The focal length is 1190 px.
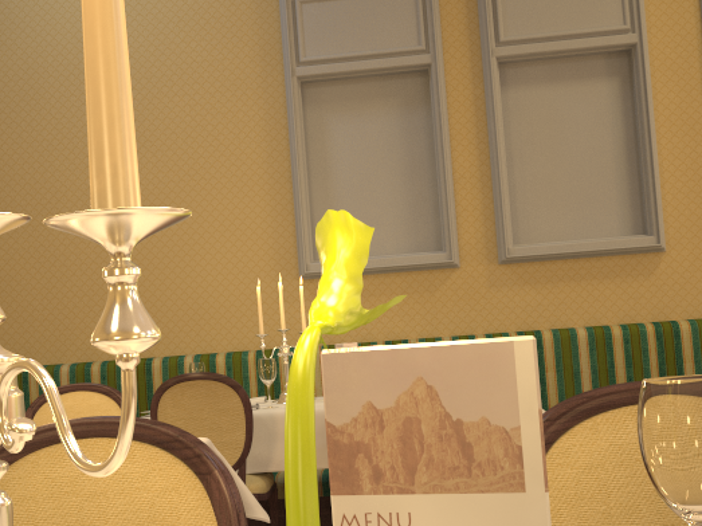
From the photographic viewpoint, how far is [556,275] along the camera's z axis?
280 inches

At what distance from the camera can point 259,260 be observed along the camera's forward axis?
719cm

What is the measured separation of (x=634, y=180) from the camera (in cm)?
719

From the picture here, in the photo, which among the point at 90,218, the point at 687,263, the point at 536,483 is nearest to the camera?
the point at 90,218

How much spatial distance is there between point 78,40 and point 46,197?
1.00 metres

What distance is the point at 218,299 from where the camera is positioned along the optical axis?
7.19 m

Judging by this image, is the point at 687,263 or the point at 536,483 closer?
the point at 536,483

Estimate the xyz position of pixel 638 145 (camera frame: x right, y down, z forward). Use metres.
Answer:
(1.68, -0.69, 7.20)

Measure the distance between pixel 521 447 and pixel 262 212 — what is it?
665cm

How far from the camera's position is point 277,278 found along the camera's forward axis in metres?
7.18

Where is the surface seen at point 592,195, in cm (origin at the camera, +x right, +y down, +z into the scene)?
(142, -40, 720)

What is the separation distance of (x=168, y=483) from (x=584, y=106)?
19.6 feet

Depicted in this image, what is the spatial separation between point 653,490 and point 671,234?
18.8 feet

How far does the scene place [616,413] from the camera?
163 centimetres

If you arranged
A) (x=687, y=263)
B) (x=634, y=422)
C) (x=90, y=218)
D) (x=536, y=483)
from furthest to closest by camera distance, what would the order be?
(x=687, y=263) → (x=634, y=422) → (x=536, y=483) → (x=90, y=218)

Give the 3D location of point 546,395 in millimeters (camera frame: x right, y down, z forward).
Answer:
(1111, 756, 6886)

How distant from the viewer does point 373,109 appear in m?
7.29

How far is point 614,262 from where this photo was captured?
710 cm

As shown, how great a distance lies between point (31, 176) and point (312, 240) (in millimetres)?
1799

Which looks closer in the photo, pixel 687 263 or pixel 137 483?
pixel 137 483

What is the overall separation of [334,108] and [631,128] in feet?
5.77

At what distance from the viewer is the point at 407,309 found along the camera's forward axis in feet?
23.4

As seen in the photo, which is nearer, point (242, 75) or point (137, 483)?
point (137, 483)
